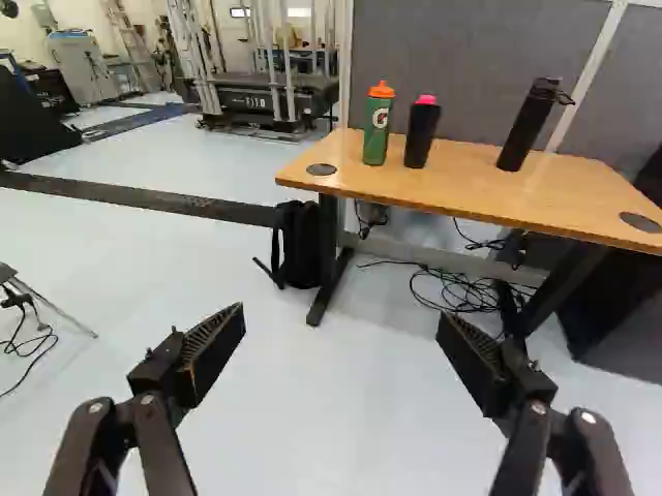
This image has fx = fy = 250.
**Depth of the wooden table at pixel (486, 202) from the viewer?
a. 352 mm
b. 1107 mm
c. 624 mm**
c

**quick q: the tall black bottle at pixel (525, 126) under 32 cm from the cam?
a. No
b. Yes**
a

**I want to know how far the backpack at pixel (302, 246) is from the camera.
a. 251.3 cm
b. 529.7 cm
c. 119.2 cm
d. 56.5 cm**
c

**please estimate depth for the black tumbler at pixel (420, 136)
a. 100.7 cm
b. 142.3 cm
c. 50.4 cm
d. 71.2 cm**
d

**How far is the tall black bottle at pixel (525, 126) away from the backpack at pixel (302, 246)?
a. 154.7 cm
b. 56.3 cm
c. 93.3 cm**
c

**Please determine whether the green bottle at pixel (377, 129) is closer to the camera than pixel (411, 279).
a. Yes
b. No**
a

